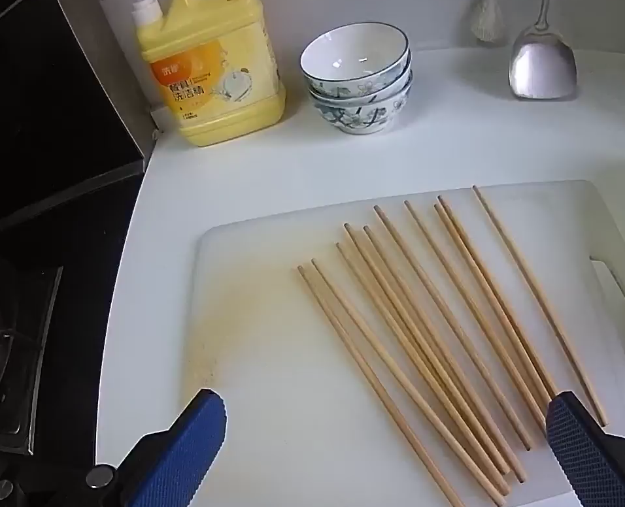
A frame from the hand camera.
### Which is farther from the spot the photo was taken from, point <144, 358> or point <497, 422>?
point <144, 358>

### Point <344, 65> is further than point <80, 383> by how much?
~2.9 inches

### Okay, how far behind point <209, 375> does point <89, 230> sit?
~6.6 inches

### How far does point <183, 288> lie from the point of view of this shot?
~15.1 inches

